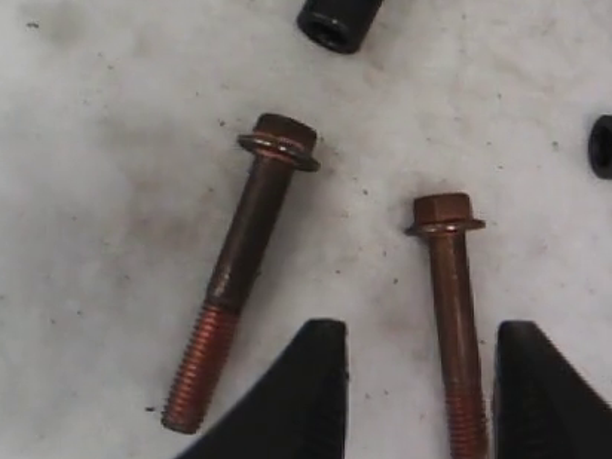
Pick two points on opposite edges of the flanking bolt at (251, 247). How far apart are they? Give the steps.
True size ≈ 6.9 cm
Edges: (206, 414), (288, 117)
Size in pixels = √((288 − 206)² + (414 − 117)²) = 308 px
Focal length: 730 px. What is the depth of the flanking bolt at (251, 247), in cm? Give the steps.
Depth = focal length × true size ÷ size in pixels = 730 × 6.9 ÷ 308 = 16.4 cm
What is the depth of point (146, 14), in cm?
18.6
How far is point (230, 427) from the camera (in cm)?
8.3
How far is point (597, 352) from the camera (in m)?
0.19
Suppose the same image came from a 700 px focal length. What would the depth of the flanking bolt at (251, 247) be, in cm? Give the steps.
Depth = focal length × true size ÷ size in pixels = 700 × 6.9 ÷ 308 = 15.7 cm
